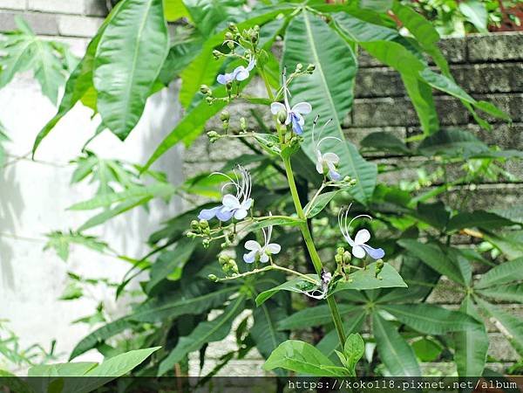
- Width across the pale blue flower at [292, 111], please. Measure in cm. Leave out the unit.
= 2.1
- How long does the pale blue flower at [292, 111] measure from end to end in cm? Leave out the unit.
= 3.6
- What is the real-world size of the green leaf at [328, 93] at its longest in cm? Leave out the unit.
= 16.2
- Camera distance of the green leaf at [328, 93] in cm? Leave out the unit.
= 93.5
